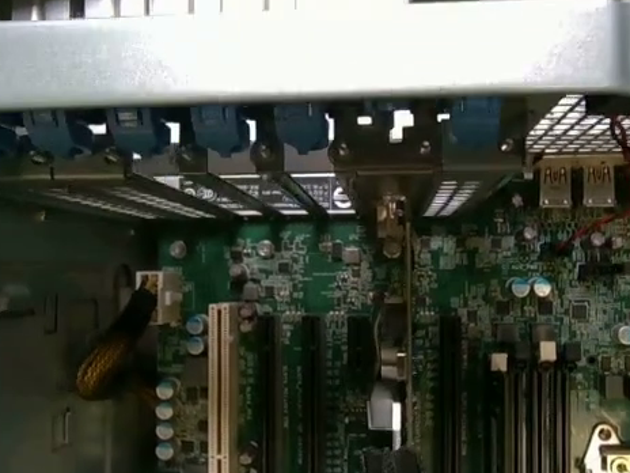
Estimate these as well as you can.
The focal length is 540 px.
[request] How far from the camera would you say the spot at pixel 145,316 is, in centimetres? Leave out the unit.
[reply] 20.1
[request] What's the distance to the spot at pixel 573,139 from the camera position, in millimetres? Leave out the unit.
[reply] 183
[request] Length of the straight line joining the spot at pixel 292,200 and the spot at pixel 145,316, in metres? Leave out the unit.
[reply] 0.069
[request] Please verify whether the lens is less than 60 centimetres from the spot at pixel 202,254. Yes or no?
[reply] yes
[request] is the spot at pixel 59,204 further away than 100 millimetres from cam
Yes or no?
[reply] yes
